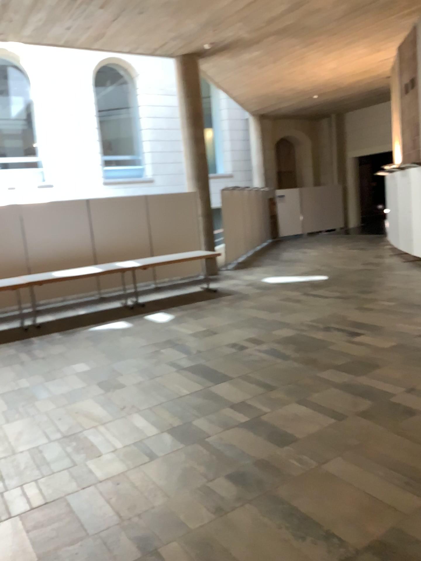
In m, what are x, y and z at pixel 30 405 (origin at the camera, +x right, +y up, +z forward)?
(-1.55, -1.14, 4.08)

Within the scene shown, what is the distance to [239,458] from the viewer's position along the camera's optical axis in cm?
292

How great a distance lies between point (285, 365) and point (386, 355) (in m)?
0.96

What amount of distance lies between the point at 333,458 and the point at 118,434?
1.52 m

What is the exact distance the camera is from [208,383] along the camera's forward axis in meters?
4.24

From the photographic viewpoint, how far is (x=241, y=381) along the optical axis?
421cm

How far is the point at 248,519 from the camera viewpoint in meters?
2.35

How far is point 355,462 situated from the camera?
276cm

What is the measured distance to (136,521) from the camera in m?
2.42

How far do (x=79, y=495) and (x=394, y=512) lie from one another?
67.2 inches

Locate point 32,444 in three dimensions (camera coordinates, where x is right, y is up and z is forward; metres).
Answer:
(-1.27, -1.22, 3.38)

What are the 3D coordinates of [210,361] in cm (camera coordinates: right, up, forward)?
(1, -90, 484)

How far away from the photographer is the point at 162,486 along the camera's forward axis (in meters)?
2.70

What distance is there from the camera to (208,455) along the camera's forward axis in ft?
9.77

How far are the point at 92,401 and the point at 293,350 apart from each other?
2.09 meters

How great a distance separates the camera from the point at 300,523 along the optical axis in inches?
89.9
